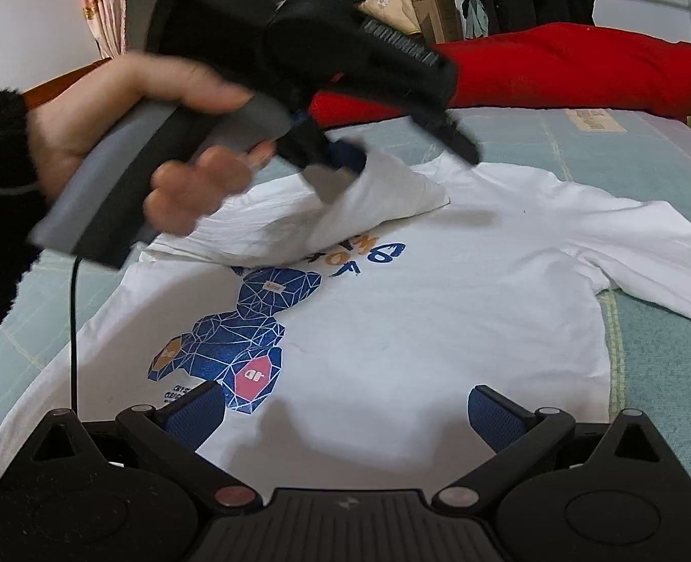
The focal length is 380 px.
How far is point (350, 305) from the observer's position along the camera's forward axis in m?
0.233

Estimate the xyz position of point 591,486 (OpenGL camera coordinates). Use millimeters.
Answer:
(44, -36, -50)

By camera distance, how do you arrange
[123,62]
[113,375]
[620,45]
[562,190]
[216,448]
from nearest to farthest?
[123,62] < [216,448] < [113,375] < [562,190] < [620,45]

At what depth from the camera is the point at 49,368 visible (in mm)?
273

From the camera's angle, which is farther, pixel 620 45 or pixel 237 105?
pixel 620 45

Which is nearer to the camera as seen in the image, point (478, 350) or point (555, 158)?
point (478, 350)

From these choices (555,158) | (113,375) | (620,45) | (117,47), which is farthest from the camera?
(117,47)

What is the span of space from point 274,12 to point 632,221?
0.277m

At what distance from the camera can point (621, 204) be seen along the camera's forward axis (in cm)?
25.2

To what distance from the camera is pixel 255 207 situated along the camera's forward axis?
0.416 metres

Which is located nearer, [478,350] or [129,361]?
[478,350]

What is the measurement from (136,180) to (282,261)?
6.54 inches

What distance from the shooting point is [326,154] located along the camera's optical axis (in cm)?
23.2

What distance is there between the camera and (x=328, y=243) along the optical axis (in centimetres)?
28.6

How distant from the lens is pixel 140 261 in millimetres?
379

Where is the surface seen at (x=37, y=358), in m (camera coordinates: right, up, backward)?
(-0.333, -0.079, -0.303)

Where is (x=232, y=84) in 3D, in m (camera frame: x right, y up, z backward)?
(-0.046, 0.081, -0.137)

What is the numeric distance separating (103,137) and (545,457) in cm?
18.6

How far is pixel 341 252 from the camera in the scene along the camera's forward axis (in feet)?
0.930

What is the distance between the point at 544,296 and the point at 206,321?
0.224m

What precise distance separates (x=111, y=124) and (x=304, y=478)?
0.174 meters

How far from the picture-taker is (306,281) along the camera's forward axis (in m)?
0.264

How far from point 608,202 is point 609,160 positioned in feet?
0.444
